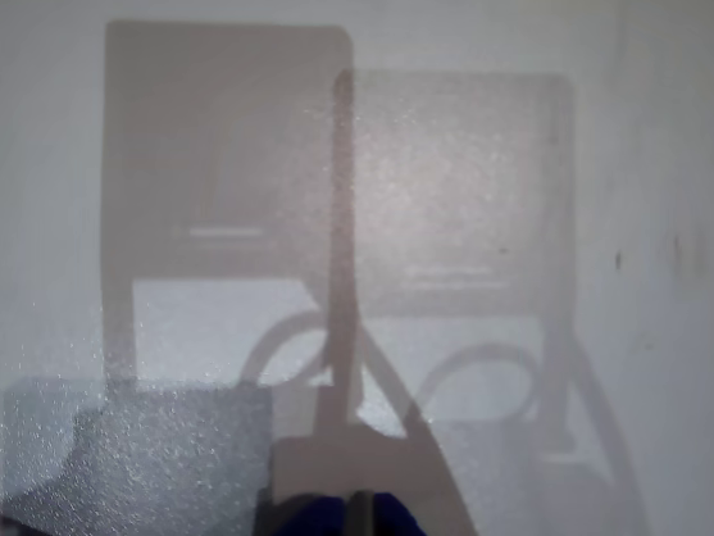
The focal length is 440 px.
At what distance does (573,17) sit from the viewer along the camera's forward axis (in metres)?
0.106

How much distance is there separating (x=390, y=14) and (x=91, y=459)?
11.8cm

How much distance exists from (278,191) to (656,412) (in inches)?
4.08

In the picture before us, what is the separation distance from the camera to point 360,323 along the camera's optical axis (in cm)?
10.1

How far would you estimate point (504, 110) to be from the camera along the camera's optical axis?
0.342 feet

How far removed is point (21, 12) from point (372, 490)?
130 mm

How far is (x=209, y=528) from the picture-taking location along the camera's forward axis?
0.097m

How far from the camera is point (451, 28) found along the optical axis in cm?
10.3

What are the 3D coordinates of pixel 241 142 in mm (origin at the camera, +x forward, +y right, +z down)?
(98, -25, -27)

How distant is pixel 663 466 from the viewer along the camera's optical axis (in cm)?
10.7

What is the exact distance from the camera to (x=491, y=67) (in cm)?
10.4

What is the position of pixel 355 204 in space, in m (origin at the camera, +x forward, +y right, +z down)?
(0.101, 0.000, -0.014)

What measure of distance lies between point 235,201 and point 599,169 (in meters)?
0.085

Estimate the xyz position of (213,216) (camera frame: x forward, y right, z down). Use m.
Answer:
(0.097, -0.031, -0.011)

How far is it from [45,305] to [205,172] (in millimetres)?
44

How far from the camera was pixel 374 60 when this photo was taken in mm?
101

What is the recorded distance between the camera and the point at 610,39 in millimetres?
107
